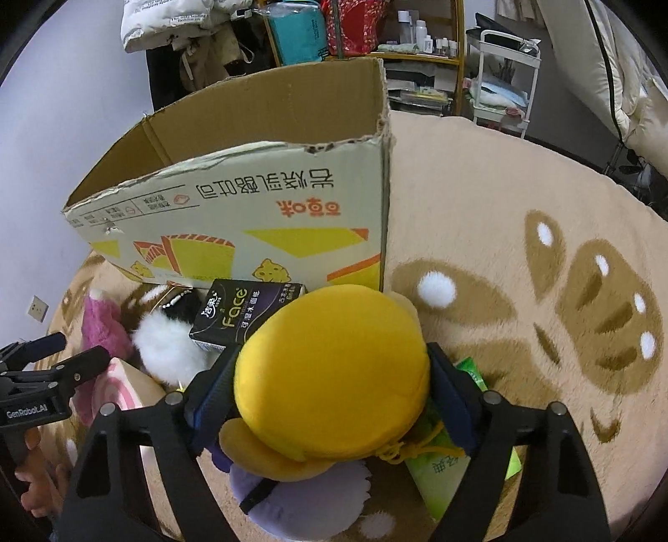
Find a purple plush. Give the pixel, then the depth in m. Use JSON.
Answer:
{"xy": [300, 496], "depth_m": 0.080}

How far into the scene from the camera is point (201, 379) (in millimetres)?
81

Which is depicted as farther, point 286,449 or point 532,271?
point 532,271

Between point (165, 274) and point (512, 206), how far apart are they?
0.308 metres

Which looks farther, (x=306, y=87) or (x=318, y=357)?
(x=306, y=87)

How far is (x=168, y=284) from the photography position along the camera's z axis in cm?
19.3

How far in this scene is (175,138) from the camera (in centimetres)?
20.6

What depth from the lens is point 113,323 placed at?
0.523 feet

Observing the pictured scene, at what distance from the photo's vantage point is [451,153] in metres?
0.244

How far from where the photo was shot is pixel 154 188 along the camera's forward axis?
0.088m

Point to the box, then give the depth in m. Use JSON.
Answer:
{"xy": [259, 208], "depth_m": 0.100}

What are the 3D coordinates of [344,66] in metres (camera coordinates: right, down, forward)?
(0.008, -0.159, 0.145)

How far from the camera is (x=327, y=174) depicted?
8.2 centimetres

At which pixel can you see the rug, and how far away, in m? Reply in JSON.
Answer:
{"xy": [522, 271], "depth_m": 0.158}

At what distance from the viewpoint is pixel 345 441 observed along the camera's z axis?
0.077m

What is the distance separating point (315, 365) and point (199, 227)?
0.281ft

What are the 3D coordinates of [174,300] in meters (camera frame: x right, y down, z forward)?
(-0.110, 0.016, 0.154)

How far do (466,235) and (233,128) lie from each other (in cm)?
22.6

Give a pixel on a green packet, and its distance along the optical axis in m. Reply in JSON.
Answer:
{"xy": [455, 462], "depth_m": 0.086}

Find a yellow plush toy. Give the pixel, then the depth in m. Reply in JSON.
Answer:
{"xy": [334, 375], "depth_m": 0.089}

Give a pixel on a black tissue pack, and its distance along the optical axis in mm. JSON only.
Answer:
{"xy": [246, 317], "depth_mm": 136}

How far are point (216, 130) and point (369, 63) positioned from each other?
15.3 cm

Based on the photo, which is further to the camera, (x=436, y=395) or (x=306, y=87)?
(x=306, y=87)
